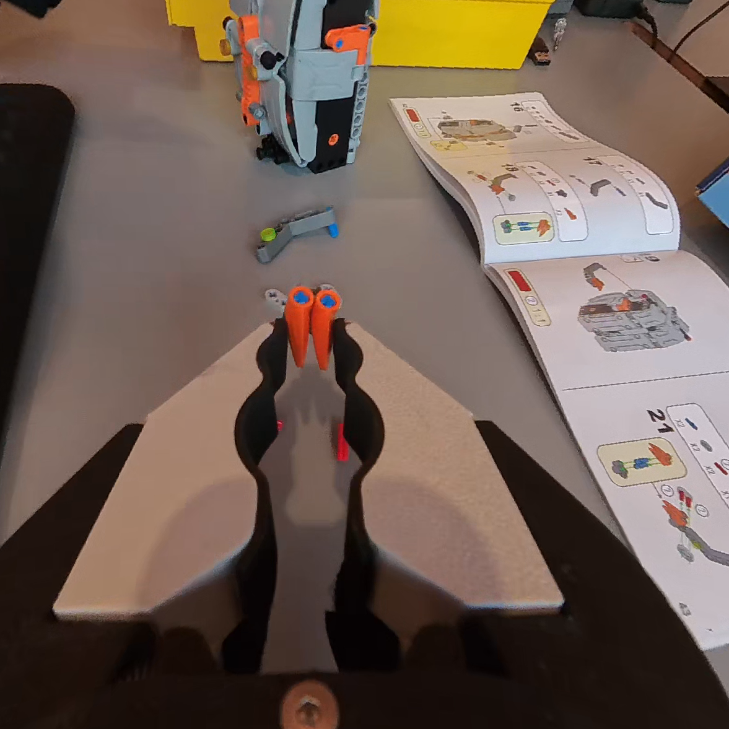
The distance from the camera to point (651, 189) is 12.2 in.
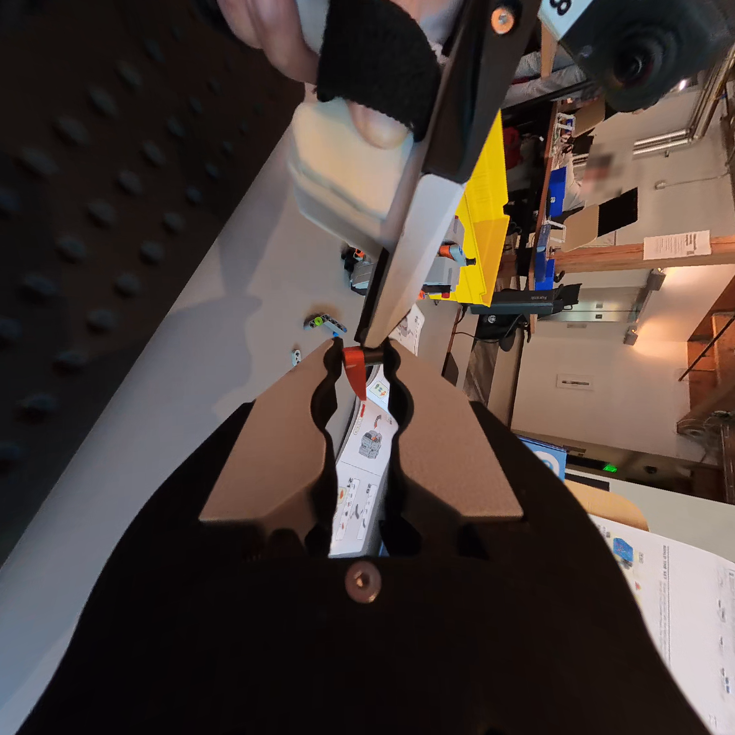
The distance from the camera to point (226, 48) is 7.3 in.
